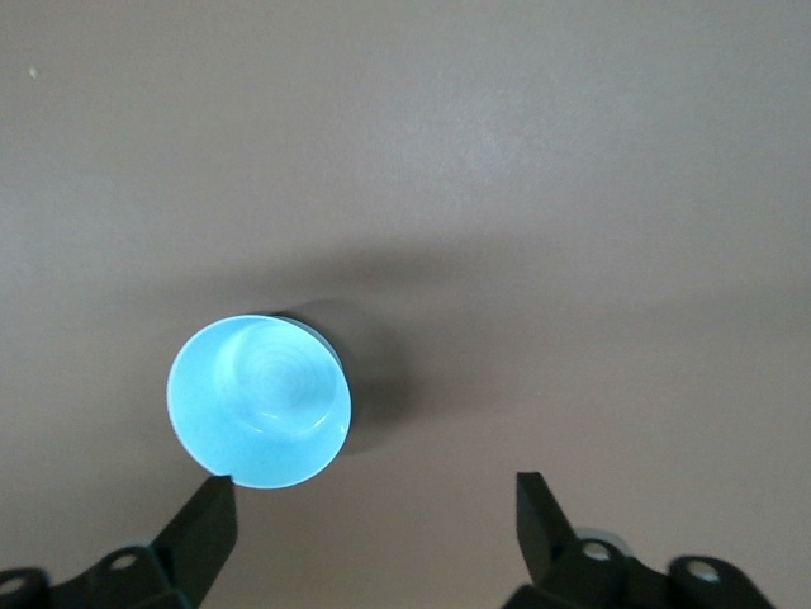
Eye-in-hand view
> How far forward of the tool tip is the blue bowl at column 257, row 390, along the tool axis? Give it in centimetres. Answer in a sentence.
The forward offset of the blue bowl at column 257, row 390 from the gripper's fingertips along the approach axis is 19.8 centimeters.
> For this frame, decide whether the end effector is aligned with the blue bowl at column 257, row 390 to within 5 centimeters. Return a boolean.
False
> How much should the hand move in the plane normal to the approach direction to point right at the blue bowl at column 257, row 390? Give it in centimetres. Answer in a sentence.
The in-plane displacement from the gripper axis to the blue bowl at column 257, row 390 amounts to 9.9 centimeters to the left and 2.5 centimeters down.
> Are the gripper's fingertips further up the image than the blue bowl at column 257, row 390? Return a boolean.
False.
